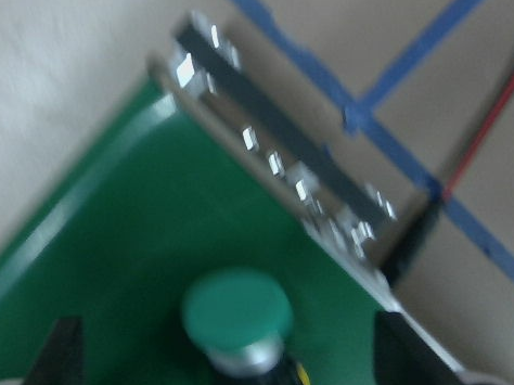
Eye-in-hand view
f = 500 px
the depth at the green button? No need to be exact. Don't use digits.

Twenty-one centimetres

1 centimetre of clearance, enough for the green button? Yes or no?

No

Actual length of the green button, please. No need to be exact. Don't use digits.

Four centimetres

